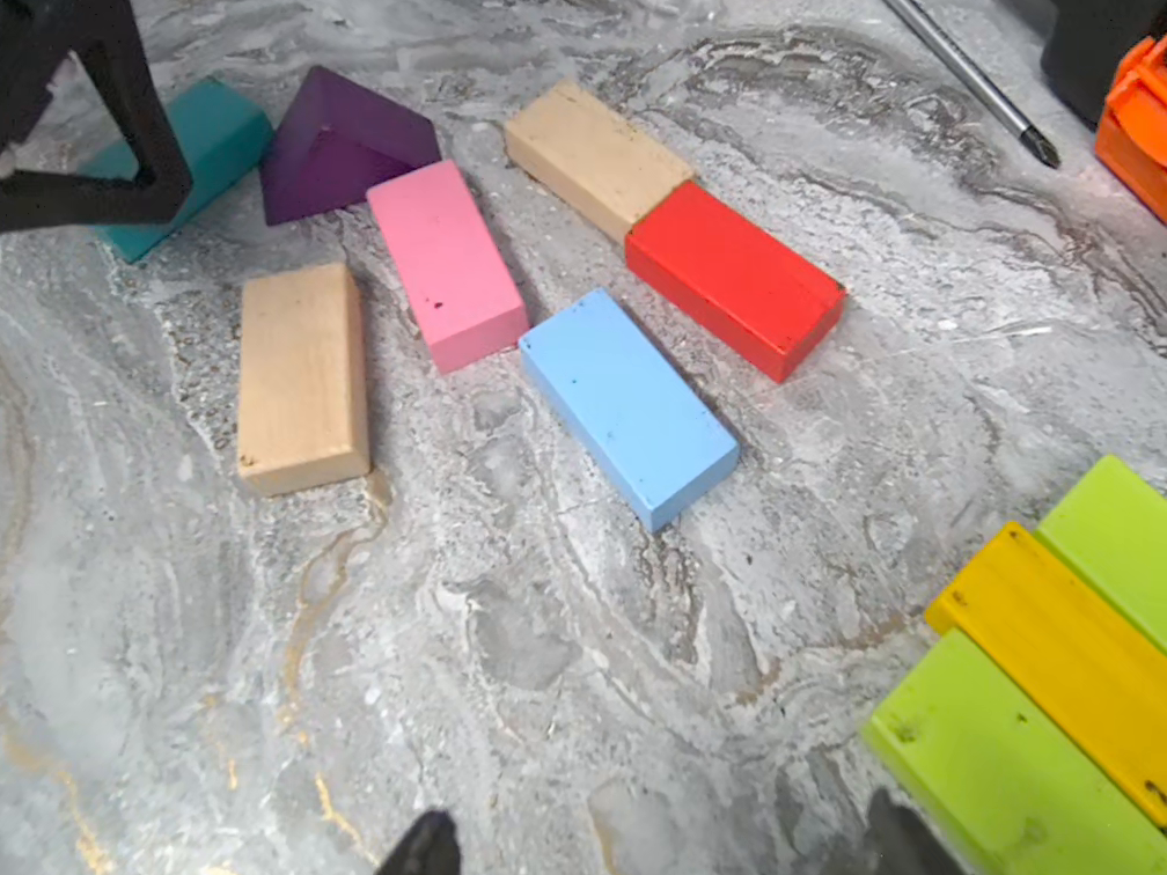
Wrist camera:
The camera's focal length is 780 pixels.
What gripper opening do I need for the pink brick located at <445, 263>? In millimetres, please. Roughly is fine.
28mm.
